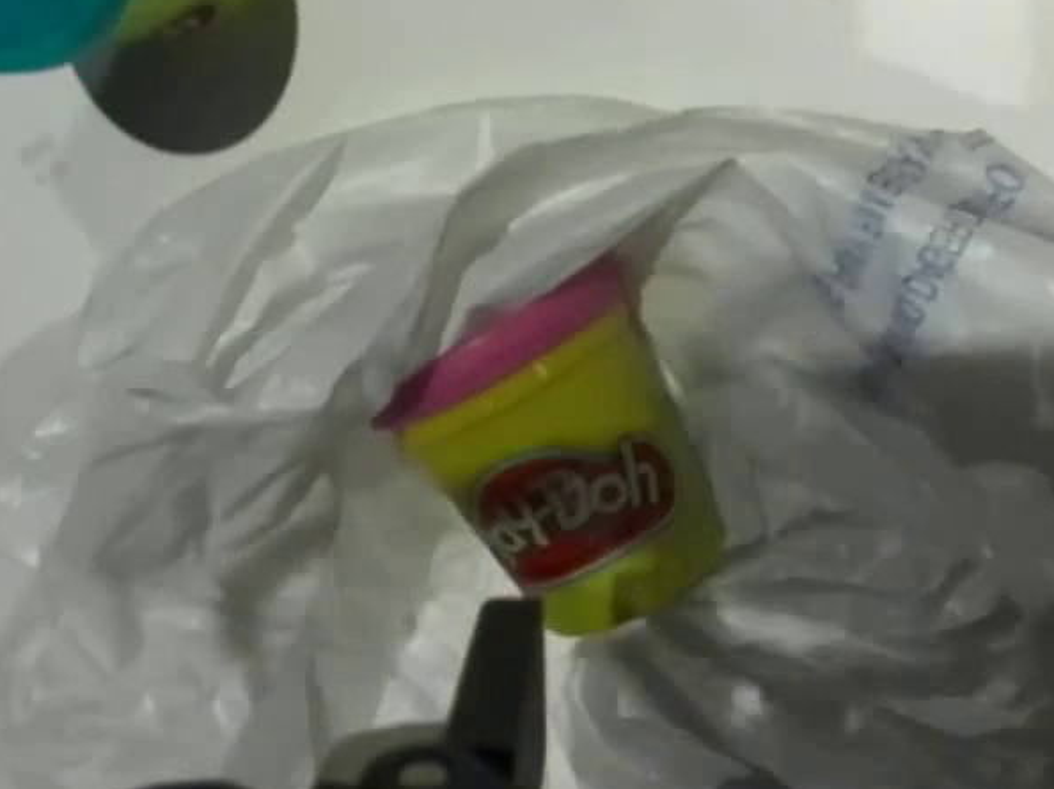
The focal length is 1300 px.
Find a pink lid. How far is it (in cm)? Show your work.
Position in the image: (524, 344)
Edges: (375, 419), (623, 277)
Size in pixels = sqrt((623 - 375)**2 + (419 - 277)**2) = 286 px
Real size ~ 4.6 cm
Depth = focal length * real size / size in pixels = 1300 * 4.6 / 286 = 20.9 cm
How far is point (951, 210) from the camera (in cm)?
19.6
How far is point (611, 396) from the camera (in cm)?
20.9
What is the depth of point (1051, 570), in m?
0.213
